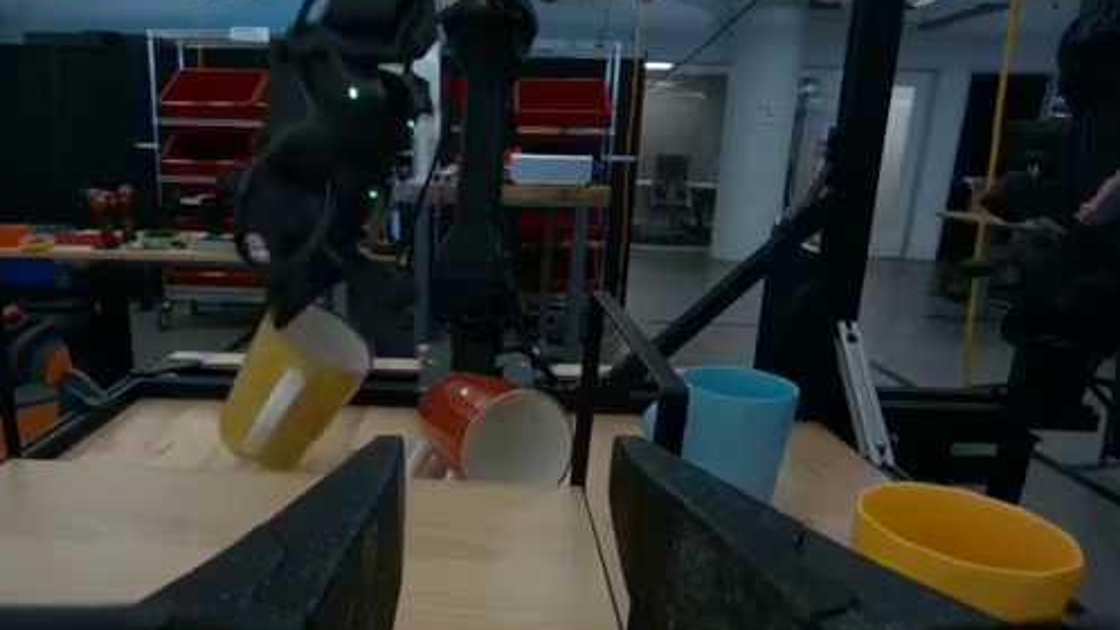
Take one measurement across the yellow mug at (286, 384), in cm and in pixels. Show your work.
Actual size ≈ 8.5 cm
Opposite edges: (243, 363), (337, 410)
Size in the image = √((337 - 243)² + (410 - 363)²) = 105 px
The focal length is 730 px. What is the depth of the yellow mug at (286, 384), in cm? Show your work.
Distance = focal length × actual size / size in the image = 730 × 8.5 / 105 = 59.1 cm
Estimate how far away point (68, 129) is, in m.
3.703
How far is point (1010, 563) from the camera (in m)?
0.347
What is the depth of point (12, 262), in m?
3.084
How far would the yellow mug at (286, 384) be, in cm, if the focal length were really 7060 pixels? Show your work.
Distance = focal length × actual size / size in the image = 7060 × 8.5 / 105 = 571.5 cm
